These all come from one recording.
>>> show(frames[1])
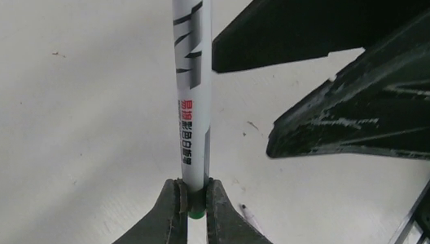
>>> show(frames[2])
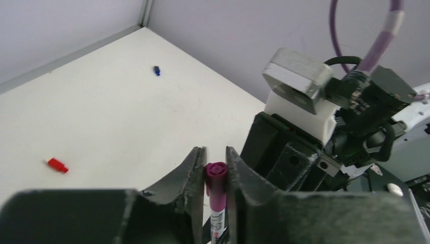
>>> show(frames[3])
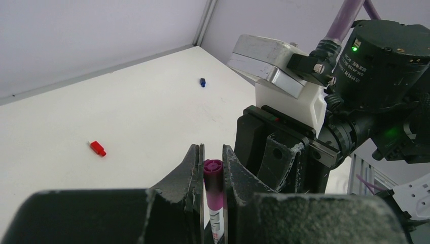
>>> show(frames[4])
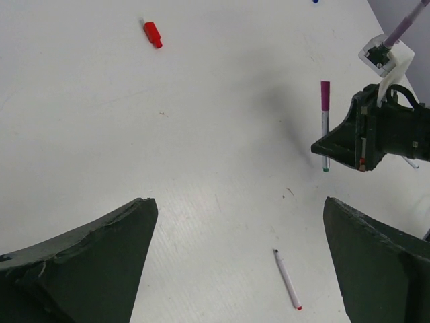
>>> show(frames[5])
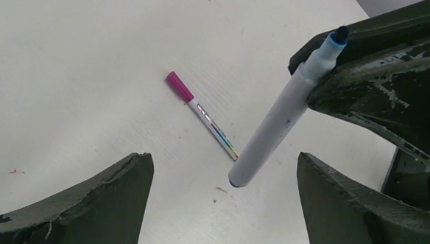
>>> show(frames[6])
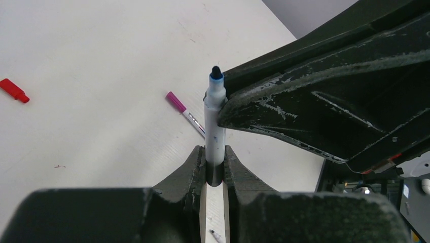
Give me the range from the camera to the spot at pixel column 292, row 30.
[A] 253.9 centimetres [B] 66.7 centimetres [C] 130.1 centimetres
[B] 66.7 centimetres
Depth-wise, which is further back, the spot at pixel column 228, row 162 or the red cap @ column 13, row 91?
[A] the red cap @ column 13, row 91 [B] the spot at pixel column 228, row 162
[A] the red cap @ column 13, row 91
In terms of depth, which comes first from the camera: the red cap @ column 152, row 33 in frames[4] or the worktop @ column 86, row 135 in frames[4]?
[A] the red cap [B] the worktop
[B] the worktop
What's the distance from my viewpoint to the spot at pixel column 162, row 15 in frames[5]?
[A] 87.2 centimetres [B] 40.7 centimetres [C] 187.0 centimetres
[B] 40.7 centimetres
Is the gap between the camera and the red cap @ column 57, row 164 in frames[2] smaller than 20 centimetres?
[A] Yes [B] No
[B] No
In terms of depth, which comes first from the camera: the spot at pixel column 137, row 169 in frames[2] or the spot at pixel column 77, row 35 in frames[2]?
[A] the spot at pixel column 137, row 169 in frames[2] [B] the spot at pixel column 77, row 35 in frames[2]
[A] the spot at pixel column 137, row 169 in frames[2]
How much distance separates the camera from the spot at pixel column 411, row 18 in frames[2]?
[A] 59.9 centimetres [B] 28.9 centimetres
[A] 59.9 centimetres
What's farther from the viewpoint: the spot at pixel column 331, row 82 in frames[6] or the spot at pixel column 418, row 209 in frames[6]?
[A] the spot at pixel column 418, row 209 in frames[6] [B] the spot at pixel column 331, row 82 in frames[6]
[A] the spot at pixel column 418, row 209 in frames[6]
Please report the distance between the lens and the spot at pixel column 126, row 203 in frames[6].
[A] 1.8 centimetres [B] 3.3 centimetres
[B] 3.3 centimetres
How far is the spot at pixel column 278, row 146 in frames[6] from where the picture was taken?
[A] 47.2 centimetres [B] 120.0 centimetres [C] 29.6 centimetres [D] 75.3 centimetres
[A] 47.2 centimetres
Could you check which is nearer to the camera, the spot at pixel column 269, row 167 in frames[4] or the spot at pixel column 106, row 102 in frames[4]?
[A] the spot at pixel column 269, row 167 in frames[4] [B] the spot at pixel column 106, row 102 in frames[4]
[B] the spot at pixel column 106, row 102 in frames[4]
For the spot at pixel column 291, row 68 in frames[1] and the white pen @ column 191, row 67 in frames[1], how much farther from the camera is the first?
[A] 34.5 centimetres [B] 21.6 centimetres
[A] 34.5 centimetres
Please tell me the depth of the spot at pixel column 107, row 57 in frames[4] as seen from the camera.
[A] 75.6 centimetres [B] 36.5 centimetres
[B] 36.5 centimetres
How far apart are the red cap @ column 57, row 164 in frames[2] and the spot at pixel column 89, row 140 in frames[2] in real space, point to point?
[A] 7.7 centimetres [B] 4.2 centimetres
[A] 7.7 centimetres
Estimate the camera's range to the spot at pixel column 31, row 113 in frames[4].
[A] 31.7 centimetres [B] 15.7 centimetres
[A] 31.7 centimetres
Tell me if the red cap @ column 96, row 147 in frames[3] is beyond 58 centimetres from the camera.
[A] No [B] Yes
[A] No
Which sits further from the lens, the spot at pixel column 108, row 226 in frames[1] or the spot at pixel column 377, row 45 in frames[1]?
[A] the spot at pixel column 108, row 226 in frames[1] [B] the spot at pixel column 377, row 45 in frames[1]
[A] the spot at pixel column 108, row 226 in frames[1]
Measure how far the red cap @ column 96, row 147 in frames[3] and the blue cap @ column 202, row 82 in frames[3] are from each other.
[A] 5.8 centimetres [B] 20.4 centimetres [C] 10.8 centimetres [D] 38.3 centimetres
[D] 38.3 centimetres
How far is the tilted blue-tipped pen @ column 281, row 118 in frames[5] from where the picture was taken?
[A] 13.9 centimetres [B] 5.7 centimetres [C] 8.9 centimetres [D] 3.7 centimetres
[C] 8.9 centimetres
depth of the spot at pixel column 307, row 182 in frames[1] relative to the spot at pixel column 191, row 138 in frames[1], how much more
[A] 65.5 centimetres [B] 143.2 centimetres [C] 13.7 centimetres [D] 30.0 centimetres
[D] 30.0 centimetres
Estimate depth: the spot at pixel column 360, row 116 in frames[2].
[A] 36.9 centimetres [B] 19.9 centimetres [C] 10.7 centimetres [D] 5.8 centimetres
[B] 19.9 centimetres
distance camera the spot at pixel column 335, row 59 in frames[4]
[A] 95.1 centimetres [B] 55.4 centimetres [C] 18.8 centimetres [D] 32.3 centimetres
[B] 55.4 centimetres
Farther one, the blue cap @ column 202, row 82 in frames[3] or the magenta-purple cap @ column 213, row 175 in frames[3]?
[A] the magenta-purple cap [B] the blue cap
[B] the blue cap
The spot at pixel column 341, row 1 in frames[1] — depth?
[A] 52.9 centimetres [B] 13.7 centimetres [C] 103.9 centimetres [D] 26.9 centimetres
[B] 13.7 centimetres
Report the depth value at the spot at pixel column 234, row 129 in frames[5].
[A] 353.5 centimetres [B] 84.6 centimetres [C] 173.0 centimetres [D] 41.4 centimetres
[D] 41.4 centimetres
